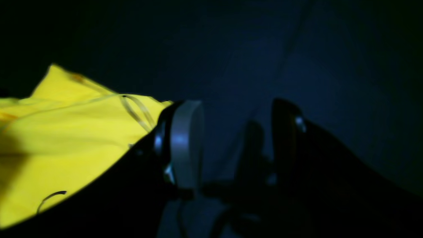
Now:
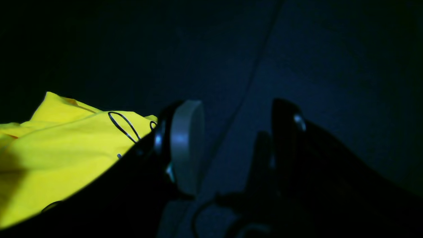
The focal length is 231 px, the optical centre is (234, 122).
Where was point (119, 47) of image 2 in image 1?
[137, 19]
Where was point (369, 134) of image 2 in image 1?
[415, 147]
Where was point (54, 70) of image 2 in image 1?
[62, 39]
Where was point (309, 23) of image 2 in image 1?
[358, 10]
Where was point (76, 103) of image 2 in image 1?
[83, 80]
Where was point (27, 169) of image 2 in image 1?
[28, 154]
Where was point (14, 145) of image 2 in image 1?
[13, 127]
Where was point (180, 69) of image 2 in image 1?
[206, 51]
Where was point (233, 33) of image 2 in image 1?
[269, 14]
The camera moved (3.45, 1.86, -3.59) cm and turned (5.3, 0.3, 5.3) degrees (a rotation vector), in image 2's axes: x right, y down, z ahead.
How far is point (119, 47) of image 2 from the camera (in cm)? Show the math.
In image 1: (137, 19)
Lens distortion: small
With the camera's turn undone = (137, 19) rotated by (-5.3, -0.3, -5.3) degrees = (131, 52)
Shift in x = 131 - 119 = 12 px
Pixels from centre = 131 - 234 = -103 px
Depth = (focal length * move right - pixels from centre * move ahead) / shift = (231 * 3.45 - (-103) * (-3.59)) / 12 = (796.95 - 369.77) / 12 = 427.18 / 12 = 35.6 cm
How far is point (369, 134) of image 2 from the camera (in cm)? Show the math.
In image 1: (415, 147)
Lens distortion: small
With the camera's turn undone = (415, 147) rotated by (-5.3, -0.3, -5.3) degrees = (418, 152)
Shift in x = 418 - 369 = 49 px
Pixels from centre = 418 - 234 = 184 px
Depth = (focal length * move right - pixels from centre * move ahead) / shift = (231 * 3.45 - 184 * (-3.59)) / 49 = (796.95 - (-660.56)) / 49 = 1457.51 / 49 = 29.7 cm
